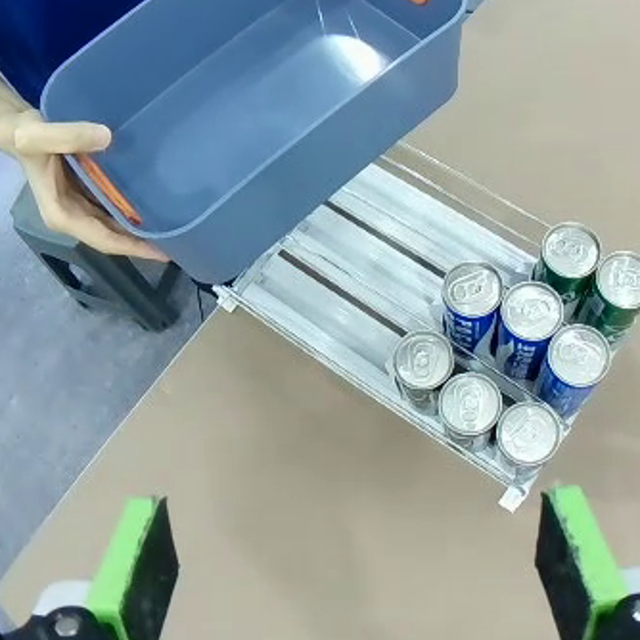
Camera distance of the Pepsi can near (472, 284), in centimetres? 56.8
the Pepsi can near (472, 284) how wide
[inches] 1.7
